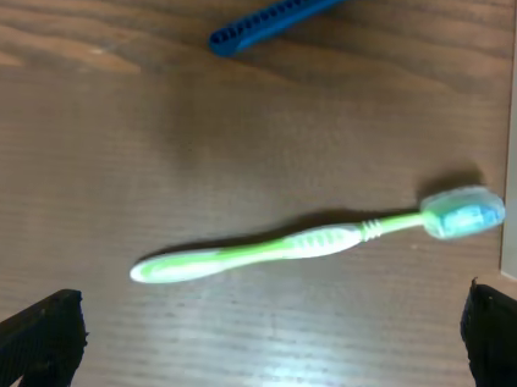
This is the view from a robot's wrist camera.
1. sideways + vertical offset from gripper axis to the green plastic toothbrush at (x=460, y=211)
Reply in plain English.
Move 9.4 centimeters right and 3.0 centimeters down.
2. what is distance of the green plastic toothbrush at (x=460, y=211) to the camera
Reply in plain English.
It's about 19.0 centimeters away.
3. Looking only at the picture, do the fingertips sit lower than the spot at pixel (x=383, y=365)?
No.
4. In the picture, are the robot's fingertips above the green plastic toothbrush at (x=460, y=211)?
No.
